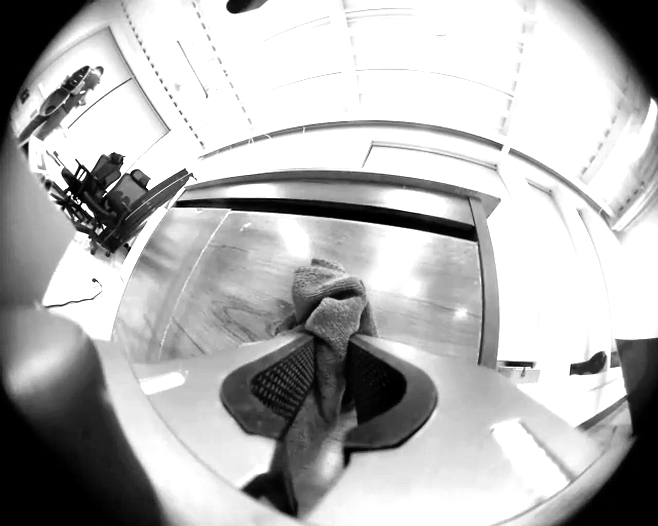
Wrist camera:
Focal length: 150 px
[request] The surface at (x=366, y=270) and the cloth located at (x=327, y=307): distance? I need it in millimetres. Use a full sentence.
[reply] Going straight from the surface at (x=366, y=270) to the cloth located at (x=327, y=307) covers 57 millimeters.
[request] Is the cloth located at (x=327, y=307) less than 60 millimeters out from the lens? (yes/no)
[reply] no
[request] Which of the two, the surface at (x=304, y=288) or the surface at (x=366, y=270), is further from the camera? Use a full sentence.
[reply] Depth comparison of the surface at (x=304, y=288) and the surface at (x=366, y=270): the farther is the surface at (x=366, y=270).
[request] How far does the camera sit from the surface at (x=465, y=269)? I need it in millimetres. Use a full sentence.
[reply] The distance from the camera to the surface at (x=465, y=269) is 117 millimeters.
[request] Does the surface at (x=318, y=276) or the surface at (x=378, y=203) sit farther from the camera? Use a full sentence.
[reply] As for the surface at (x=318, y=276) and the surface at (x=378, y=203), the farther away is the surface at (x=378, y=203).
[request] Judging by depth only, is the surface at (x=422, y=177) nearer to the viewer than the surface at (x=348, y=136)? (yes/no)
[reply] yes
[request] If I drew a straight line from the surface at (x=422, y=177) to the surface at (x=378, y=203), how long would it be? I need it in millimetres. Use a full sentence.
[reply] A string stretched from the surface at (x=422, y=177) to the surface at (x=378, y=203) would measure 74 millimeters.
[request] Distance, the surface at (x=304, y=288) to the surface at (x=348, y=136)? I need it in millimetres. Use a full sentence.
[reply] The actual distance between the surface at (x=304, y=288) and the surface at (x=348, y=136) is close to 1950 millimeters.
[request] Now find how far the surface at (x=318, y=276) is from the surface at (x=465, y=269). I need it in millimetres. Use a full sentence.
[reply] The distance from the surface at (x=465, y=269) to the surface at (x=318, y=276) is 132 millimeters.
